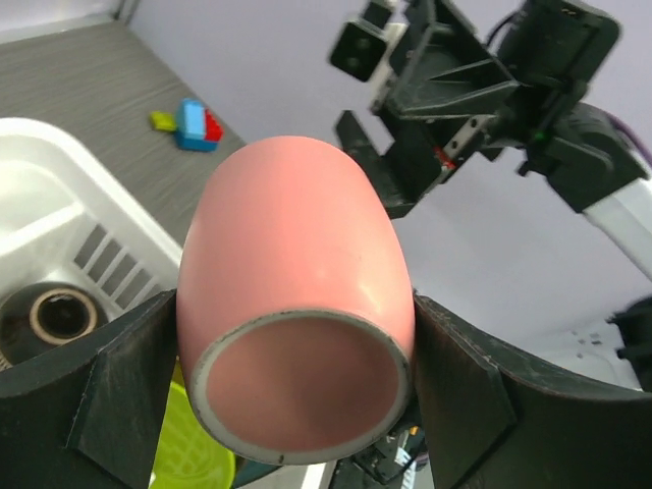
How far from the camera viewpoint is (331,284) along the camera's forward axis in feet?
0.355

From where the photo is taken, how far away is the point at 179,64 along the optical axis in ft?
2.633

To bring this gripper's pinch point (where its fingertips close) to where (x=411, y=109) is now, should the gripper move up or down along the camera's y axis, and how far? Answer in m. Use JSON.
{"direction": "up", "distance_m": 0.090}

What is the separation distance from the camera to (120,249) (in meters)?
0.411

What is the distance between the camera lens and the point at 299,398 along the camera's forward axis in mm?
126

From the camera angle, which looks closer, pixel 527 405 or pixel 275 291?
pixel 527 405

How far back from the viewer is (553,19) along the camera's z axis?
314mm

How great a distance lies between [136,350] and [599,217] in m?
0.404

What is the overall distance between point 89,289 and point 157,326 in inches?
15.44

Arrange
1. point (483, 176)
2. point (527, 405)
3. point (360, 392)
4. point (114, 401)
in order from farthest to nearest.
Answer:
1. point (483, 176)
2. point (360, 392)
3. point (114, 401)
4. point (527, 405)

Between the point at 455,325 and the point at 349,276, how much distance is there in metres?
0.029

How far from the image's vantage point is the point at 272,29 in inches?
28.53

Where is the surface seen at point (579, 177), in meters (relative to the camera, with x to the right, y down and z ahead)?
(0.205, -0.054, 0.368)

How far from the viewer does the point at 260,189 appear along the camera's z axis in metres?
0.137

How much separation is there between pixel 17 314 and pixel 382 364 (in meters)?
0.374

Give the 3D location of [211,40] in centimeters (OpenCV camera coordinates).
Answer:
(-20.3, -36.1, 76.3)

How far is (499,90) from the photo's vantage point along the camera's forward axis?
260 mm

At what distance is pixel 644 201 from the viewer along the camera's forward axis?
37.4 cm

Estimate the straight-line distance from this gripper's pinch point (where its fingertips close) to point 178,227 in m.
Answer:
0.499

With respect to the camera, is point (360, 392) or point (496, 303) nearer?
point (360, 392)

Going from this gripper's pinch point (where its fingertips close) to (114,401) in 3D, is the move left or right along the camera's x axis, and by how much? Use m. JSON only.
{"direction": "left", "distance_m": 0.032}

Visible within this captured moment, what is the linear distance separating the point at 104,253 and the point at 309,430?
0.366m

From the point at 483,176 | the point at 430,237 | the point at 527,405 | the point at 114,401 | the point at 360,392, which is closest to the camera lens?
the point at 527,405

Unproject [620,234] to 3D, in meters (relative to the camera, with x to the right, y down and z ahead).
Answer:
(0.256, -0.008, 0.397)

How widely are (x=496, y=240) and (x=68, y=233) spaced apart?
69.0 cm

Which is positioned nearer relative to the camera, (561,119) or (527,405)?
(527,405)

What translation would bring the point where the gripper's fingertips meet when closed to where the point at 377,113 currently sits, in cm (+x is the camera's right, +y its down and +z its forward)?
(5.5, -12.9, 22.5)
